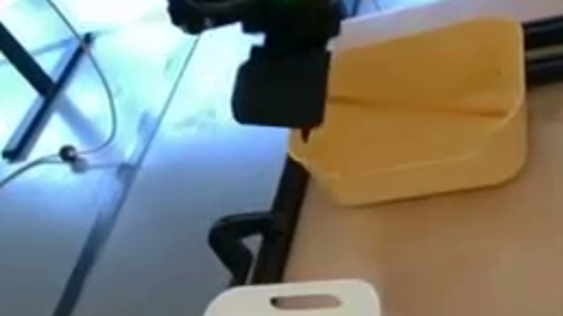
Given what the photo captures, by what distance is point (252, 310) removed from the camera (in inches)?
20.92

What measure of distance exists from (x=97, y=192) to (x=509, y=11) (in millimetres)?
1893

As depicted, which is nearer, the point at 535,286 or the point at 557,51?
the point at 535,286

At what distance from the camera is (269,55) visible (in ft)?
1.623

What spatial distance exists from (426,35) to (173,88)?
211.0 cm

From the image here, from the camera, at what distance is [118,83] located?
114.27 inches

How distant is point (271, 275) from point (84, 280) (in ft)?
5.299

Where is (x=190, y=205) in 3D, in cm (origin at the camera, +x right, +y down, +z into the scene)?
(-27.0, 14.8, 214.7)

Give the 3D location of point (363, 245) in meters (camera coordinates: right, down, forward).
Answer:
(0.072, 0.077, 0.613)

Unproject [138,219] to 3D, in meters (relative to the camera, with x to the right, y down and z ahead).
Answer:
(-0.439, 0.193, 2.209)

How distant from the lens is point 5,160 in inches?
112.28

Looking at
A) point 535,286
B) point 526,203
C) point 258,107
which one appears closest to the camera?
point 258,107

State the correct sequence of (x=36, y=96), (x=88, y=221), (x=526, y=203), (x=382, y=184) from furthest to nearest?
(x=36, y=96) → (x=88, y=221) → (x=382, y=184) → (x=526, y=203)

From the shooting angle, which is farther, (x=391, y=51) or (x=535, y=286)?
(x=391, y=51)

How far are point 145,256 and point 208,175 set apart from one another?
32.3cm

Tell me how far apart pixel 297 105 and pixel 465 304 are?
0.660 feet

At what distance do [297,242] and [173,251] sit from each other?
4.676 ft

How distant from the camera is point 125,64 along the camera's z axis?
118.00 inches

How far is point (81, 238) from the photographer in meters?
2.268

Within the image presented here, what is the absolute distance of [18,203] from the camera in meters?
2.574

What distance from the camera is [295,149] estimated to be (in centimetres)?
62.4

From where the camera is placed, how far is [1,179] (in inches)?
108.26

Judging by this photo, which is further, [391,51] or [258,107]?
[391,51]
